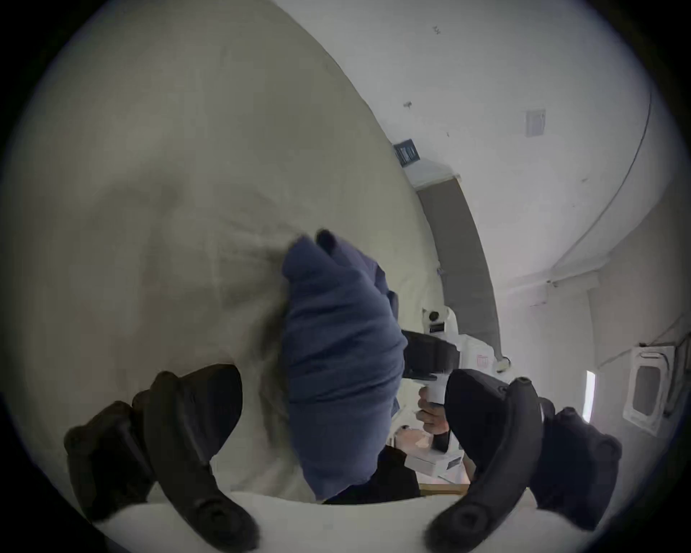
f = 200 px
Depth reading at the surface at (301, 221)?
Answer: About 15.7 cm
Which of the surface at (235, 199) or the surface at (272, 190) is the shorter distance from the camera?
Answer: The surface at (235, 199)
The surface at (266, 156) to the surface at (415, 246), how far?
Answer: About 58.7 cm
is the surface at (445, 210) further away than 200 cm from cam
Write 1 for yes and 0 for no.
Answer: 0
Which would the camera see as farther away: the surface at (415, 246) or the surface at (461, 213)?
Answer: The surface at (461, 213)
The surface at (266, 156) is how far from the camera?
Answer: About 13.0 cm
